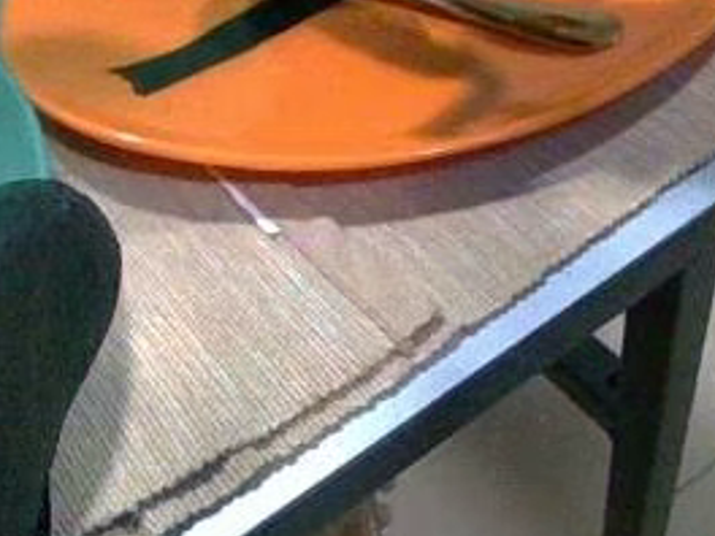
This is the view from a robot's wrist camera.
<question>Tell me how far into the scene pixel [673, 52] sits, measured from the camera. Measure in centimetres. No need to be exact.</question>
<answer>28 centimetres</answer>
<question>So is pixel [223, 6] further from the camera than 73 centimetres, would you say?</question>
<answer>no</answer>
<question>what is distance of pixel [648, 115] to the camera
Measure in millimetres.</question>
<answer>283 millimetres</answer>
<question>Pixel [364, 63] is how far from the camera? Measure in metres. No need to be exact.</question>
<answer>0.30 metres</answer>
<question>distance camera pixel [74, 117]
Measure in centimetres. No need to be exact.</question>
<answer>28 centimetres</answer>
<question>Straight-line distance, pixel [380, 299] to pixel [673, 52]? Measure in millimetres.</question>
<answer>100 millimetres</answer>
